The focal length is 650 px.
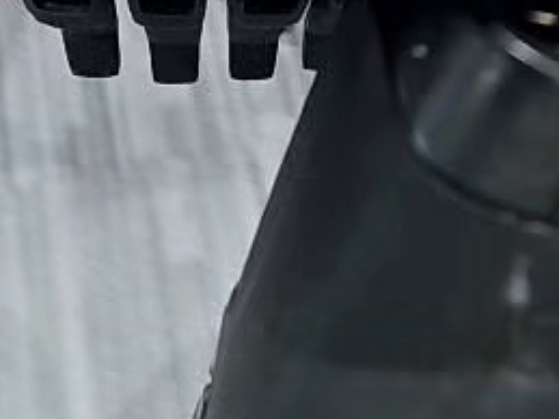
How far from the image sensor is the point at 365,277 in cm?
6.2

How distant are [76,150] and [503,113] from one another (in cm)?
64.9

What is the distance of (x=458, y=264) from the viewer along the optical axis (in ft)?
0.189

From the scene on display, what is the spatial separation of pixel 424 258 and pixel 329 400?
2.1cm

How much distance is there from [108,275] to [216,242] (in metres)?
0.109

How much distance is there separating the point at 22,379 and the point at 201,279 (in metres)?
0.186

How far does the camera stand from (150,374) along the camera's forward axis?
0.605 metres

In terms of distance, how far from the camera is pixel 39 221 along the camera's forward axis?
635mm

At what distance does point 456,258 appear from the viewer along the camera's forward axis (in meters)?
0.057

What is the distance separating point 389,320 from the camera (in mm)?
63

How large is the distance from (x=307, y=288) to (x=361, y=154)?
1.6 centimetres

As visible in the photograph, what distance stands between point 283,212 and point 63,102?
2.135 ft

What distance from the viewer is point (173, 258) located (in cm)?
63.4

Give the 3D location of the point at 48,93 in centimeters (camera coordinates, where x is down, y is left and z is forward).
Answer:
(-12.2, 24.6, 67.1)

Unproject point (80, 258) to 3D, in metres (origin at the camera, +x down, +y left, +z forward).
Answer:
(0.048, 0.193, 0.628)

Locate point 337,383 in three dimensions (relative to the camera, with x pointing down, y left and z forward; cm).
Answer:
(1.8, -0.6, 6.9)

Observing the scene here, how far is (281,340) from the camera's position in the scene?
70mm

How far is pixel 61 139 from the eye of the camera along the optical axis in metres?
0.659
